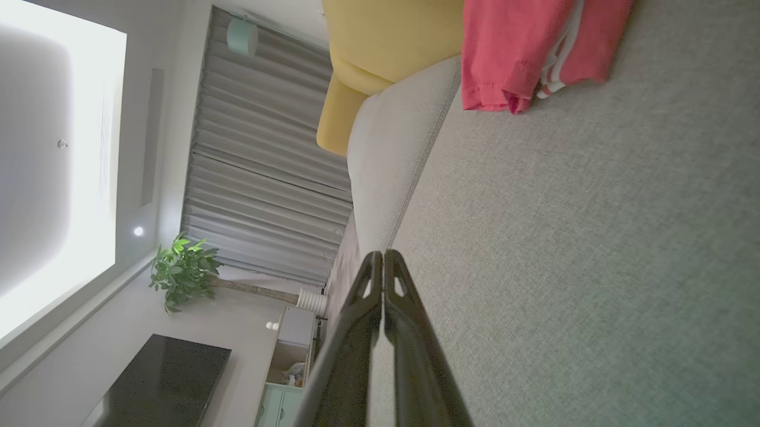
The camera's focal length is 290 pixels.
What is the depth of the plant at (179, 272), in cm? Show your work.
Physical size ≈ 69.5 cm
Edges: (150, 283), (215, 259)
Apparent size = √((215 − 150)² + (283 − 259)²) = 69 px
Depth = focal length × physical size ÷ apparent size = 290 × 69.5 ÷ 69 = 292.1 cm
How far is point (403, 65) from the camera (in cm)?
99.0
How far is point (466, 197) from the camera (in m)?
0.26
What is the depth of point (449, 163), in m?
0.32
